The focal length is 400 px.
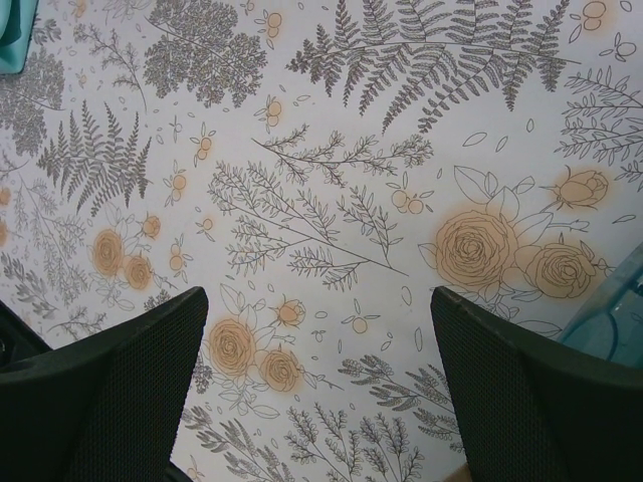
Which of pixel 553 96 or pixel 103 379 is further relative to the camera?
pixel 553 96

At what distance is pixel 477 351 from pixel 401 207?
0.13 m

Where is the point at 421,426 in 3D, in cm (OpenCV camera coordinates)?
(5.5, 9.9, 21.5)

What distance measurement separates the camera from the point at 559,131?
0.617 feet

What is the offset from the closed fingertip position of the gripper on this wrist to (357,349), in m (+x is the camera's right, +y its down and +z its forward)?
(0.022, 0.042, 0.083)

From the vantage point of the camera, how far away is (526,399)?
0.260ft

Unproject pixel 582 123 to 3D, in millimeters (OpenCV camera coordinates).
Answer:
(123, -58, 184)

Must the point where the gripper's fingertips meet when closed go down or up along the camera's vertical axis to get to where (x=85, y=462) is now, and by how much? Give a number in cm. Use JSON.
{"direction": "down", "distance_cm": 2.2}

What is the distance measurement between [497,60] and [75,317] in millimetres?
380

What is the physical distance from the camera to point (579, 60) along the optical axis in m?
0.18

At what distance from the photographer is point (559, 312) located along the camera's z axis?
187 millimetres

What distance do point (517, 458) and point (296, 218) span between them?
0.618 feet

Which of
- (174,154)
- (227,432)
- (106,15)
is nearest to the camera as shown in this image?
(227,432)

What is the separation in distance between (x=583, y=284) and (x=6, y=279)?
49.8 cm

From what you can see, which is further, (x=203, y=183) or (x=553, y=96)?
(x=203, y=183)

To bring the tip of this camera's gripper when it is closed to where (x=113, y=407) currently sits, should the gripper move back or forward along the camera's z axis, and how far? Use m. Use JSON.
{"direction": "back", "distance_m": 0.066}

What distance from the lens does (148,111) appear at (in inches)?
12.30

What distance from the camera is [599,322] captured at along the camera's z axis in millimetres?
116

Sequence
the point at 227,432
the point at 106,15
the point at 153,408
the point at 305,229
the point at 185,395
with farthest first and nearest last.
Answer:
the point at 106,15 → the point at 227,432 → the point at 305,229 → the point at 185,395 → the point at 153,408

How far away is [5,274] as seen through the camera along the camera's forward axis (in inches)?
15.84

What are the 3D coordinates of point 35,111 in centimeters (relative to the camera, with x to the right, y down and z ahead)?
(-28.0, -13.1, 38.2)

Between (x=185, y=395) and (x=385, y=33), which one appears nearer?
(x=185, y=395)

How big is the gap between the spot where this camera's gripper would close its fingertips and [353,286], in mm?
87

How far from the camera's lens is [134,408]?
3.61 inches

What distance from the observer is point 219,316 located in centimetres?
27.8

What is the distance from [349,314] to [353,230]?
0.164ft

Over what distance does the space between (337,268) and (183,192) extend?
0.449 ft
